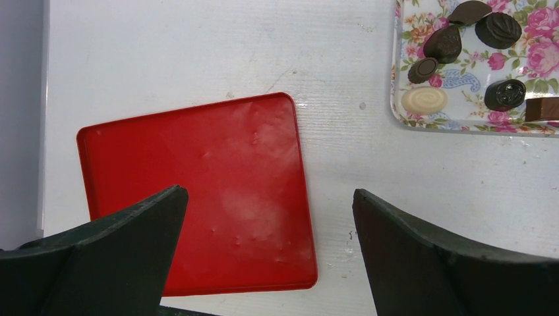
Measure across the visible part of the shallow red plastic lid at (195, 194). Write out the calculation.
Real size ≈ 20.5 cm
Opposite edges: (183, 109), (211, 293)
Size in the image = √((211 − 183)² + (293 − 109)²) = 186 px
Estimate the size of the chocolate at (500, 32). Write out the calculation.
Real size ≈ 3.3 cm
Opposite edges: (485, 17), (512, 44)
Size in the image = √((512 − 485)² + (44 − 17)²) = 38 px
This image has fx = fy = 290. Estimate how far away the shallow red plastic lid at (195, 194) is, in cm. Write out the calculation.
Distance from the camera = focal length × real size / size in the image = 290 × 20.5 / 186 = 32.0 cm
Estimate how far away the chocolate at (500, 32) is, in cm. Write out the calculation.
Distance from the camera = focal length × real size / size in the image = 290 × 3.3 / 38 = 25.2 cm
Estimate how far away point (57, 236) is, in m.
0.080
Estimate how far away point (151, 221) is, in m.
0.110
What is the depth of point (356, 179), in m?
0.287
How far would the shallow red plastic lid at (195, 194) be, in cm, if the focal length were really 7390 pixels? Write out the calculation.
Distance from the camera = focal length × real size / size in the image = 7390 × 20.5 / 186 = 814.5 cm
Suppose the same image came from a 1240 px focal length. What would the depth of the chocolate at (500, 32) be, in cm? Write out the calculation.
Distance from the camera = focal length × real size / size in the image = 1240 × 3.3 / 38 = 107.7 cm
